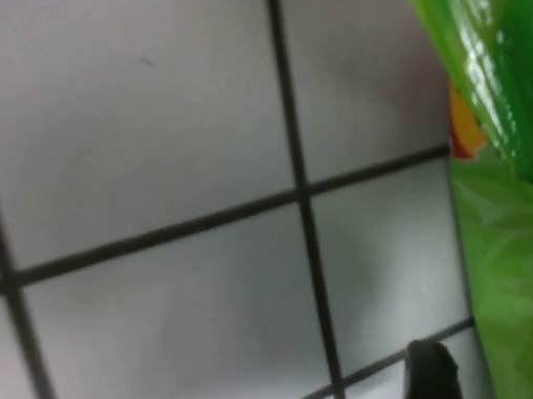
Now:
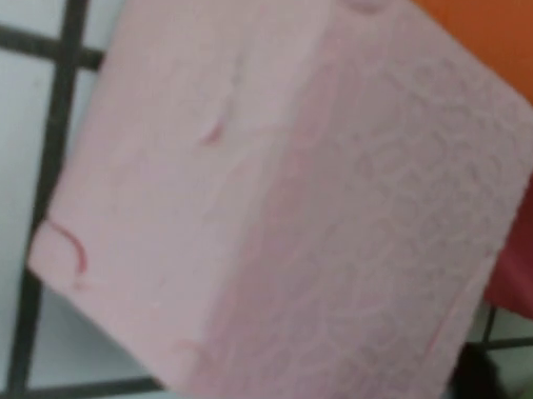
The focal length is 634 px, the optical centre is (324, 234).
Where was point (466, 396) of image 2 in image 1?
on the gripper
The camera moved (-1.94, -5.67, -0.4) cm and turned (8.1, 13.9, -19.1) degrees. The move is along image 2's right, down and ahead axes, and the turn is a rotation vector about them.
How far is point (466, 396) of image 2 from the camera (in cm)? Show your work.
In image 1: it moves with the camera, so can't triangulate
Depth by eye ≈ 9.1 cm
